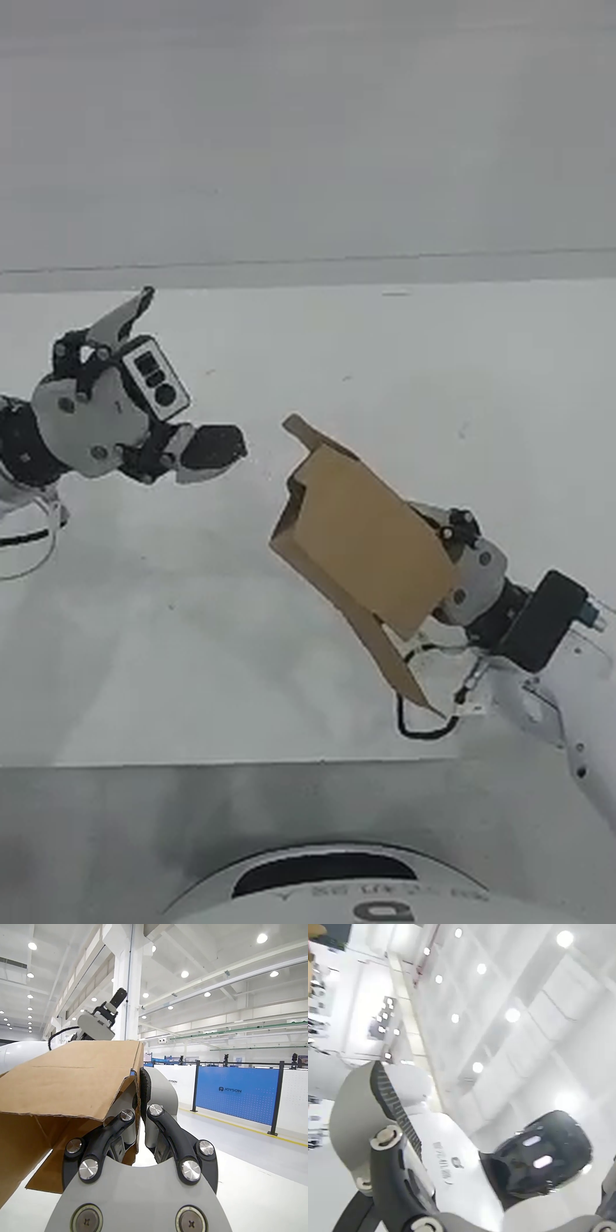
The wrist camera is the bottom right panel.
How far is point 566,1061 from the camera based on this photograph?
180.85 inches

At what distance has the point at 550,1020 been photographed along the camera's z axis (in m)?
4.970

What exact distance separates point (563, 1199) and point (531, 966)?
15.869 feet

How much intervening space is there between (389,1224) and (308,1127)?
791.7 centimetres

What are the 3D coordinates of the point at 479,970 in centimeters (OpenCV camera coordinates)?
(43.7, -283.1, 655.1)

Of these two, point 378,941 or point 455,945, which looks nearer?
point 455,945

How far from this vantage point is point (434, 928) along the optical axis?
8.223 m

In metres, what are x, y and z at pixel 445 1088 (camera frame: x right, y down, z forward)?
(-0.451, 0.303, 7.484)

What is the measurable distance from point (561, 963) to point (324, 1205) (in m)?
5.568

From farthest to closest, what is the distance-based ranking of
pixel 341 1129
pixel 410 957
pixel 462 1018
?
pixel 410 957
pixel 462 1018
pixel 341 1129

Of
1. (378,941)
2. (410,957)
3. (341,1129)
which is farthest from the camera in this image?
(410,957)

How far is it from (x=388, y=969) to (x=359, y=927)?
1327 millimetres

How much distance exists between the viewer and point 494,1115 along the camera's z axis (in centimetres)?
610.9

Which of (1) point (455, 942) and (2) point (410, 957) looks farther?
(2) point (410, 957)

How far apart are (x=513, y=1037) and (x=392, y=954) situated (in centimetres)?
549.3

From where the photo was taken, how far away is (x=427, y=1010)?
334.15 inches

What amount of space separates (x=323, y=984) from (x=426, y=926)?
11.723 ft

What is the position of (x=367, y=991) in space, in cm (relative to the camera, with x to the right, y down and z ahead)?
(-292.5, -268.0, 834.8)

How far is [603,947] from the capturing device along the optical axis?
164.26 inches

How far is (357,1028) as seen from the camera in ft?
28.638

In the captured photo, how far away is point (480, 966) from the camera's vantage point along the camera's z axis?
650.1 centimetres

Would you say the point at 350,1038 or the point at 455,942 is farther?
the point at 350,1038

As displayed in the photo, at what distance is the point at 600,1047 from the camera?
402.0 centimetres
